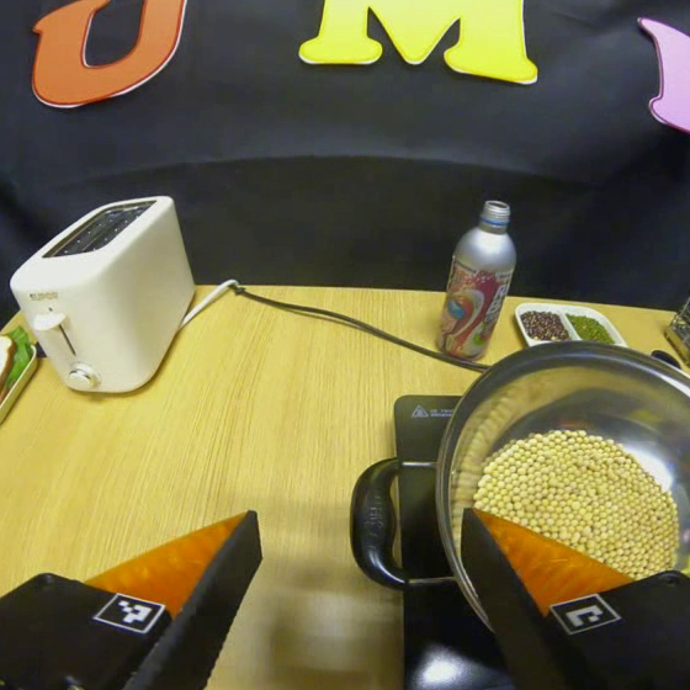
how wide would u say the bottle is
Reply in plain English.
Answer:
Close to 0.057m.
